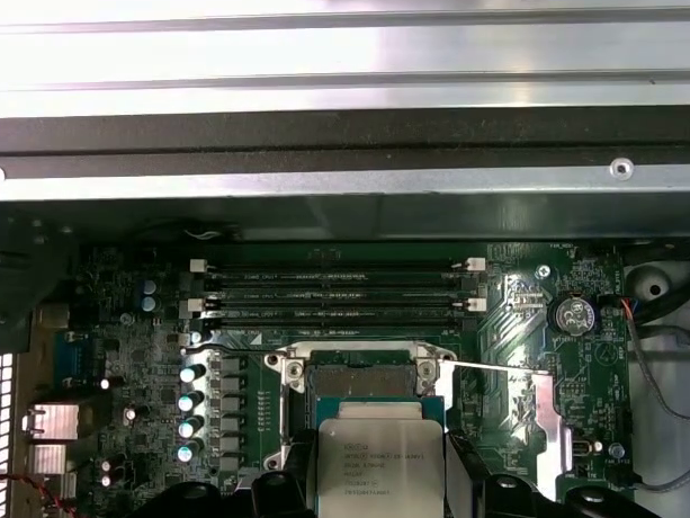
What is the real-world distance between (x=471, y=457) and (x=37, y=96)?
331 millimetres

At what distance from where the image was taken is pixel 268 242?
247mm

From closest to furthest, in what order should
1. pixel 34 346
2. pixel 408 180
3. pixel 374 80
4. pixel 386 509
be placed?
pixel 408 180, pixel 386 509, pixel 34 346, pixel 374 80

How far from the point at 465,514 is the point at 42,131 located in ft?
0.460

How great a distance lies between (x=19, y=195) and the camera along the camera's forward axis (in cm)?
9.9

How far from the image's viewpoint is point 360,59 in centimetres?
28.1

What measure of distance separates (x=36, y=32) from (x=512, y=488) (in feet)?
1.209

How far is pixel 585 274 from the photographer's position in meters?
0.238

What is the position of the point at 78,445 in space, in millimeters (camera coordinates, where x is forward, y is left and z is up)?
(223, 136, -95)

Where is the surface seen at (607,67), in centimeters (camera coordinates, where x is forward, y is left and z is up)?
(27.4, -16.2, 11.9)

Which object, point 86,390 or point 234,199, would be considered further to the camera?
point 86,390

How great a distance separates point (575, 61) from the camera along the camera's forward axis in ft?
0.903

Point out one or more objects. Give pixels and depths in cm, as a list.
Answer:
- bare socket (367,381): 23.4 cm
- cpu (378,471): 14.8 cm

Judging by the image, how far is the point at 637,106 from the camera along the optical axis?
9.3cm

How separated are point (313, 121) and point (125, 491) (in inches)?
9.28

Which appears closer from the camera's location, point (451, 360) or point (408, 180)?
point (408, 180)

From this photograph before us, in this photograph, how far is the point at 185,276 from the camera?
0.246 m

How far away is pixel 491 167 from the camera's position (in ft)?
0.310
